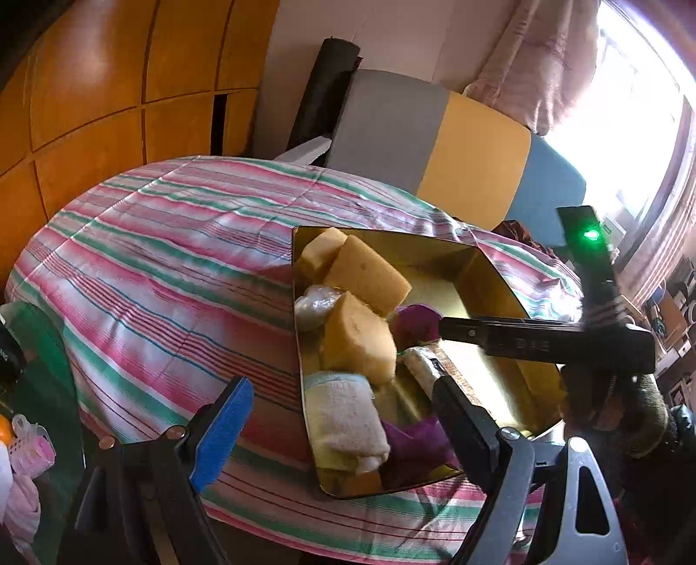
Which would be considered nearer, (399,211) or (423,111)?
(399,211)

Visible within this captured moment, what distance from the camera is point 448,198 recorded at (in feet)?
2.963

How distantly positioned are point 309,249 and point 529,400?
30.1 cm

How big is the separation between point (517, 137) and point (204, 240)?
1088 mm

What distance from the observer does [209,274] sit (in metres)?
0.275

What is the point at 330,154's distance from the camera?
91.7 cm

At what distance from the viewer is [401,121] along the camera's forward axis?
31.51 inches

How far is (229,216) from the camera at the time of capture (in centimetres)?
36.3

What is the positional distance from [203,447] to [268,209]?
386 mm

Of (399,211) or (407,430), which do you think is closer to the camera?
(407,430)

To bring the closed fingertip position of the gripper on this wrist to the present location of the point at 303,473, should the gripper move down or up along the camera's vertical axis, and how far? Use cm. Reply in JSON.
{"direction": "down", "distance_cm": 9.0}

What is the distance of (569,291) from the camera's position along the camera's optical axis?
1.571 feet

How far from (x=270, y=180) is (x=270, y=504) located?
50.6 centimetres

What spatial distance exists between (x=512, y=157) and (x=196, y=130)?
1.181 m

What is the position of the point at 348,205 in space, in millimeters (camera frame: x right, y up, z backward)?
(9, 169, -455)

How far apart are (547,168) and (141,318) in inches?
49.96

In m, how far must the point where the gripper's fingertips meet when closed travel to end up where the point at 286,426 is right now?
0.092

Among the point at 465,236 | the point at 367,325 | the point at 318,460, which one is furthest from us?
the point at 465,236

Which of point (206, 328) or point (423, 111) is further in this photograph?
point (423, 111)

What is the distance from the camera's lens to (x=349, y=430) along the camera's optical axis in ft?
0.488

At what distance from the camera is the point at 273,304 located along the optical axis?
0.877 ft

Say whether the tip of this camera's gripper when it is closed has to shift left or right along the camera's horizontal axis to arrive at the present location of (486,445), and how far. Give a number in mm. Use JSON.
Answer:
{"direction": "right", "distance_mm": 44}

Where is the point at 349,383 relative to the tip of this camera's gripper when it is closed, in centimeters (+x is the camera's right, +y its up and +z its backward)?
(0.5, -2.3, -4.6)

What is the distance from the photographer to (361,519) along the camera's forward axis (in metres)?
0.142

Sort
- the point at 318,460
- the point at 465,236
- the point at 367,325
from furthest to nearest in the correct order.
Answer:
the point at 465,236 → the point at 367,325 → the point at 318,460

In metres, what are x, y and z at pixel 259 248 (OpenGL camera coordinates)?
(-0.106, 0.066, -0.325)

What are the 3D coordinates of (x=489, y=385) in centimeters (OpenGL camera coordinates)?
(15.9, -9.3, -24.9)
